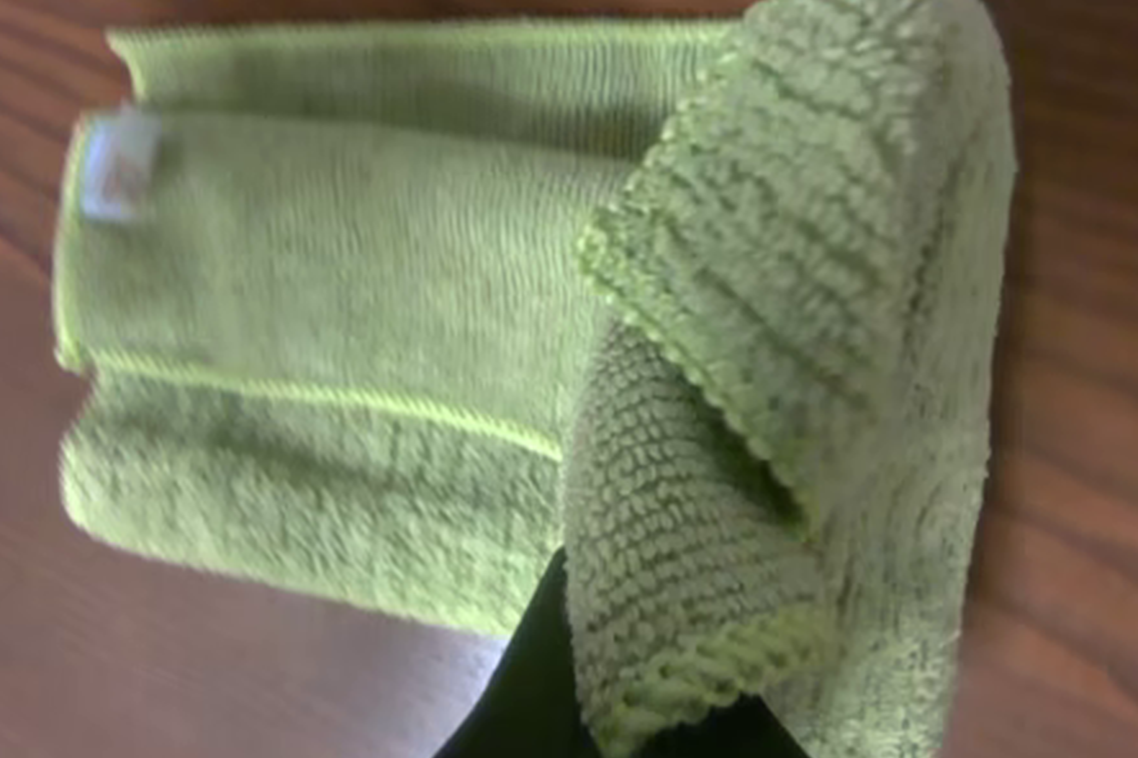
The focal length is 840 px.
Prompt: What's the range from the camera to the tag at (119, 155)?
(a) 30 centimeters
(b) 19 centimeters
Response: (b)

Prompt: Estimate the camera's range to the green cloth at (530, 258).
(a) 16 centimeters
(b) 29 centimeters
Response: (a)

